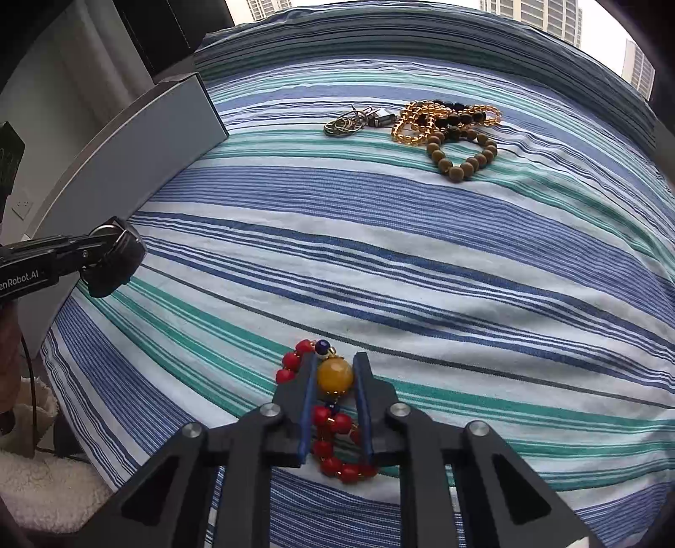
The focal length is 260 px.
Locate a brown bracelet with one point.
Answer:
[462, 155]

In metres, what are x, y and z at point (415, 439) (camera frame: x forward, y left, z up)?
(0.064, -0.024, -0.043)

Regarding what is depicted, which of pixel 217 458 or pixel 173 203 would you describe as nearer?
pixel 217 458

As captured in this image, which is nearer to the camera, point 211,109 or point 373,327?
point 373,327

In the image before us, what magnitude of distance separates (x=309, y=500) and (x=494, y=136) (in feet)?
1.04

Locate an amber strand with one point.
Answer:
(414, 122)

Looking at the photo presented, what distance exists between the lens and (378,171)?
18.0cm

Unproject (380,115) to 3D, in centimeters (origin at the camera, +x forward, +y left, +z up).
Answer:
(20.7, -4.5, 17.1)

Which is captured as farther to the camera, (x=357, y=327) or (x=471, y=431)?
(x=357, y=327)

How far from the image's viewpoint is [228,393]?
0.13 metres

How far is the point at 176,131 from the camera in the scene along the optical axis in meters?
0.20

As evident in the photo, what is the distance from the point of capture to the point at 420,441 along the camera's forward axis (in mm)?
63

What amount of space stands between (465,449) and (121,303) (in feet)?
0.86

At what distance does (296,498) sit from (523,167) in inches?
11.10

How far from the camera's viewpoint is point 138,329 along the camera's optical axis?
0.16 m

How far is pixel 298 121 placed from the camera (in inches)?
9.41

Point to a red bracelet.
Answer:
(328, 447)

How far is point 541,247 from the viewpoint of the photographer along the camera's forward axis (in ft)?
0.42

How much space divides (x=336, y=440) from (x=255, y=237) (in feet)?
0.45

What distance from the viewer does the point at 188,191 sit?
22.0 cm
